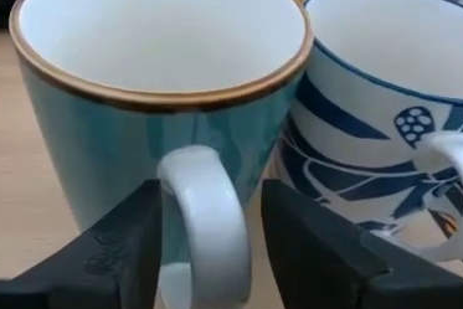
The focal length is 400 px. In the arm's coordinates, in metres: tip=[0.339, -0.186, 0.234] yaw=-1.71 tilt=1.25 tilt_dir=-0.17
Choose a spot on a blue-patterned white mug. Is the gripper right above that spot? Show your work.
Blue-patterned white mug: at (425, 77)
Going straight down, the gripper lands at: (216, 192)
Gap right in the picture ≈ 0.096 m
Gap up in the picture ≈ 0.072 m
Picture right, in the arm's axes = (cos(yaw), sin(yaw)) = (cos(-1.71), sin(-1.71)) = (-0.139, -0.990)
Picture up, in the arm's axes = (-sin(yaw), cos(yaw)) = (0.990, -0.139)
Move = gap right × picture right + gap up × picture up = 0.096 × (-0.139, -0.990) + 0.072 × (0.990, -0.139) = (0.058, -0.105) m
Target = tip + move = (0.339, -0.186) + (0.058, -0.105) = (0.397, -0.291) m
Distance to move = √(0.058² + (-0.105)²) = 0.120 m
Lined up (within 0.02 m)? 0.120 ≥ 0.02, so no
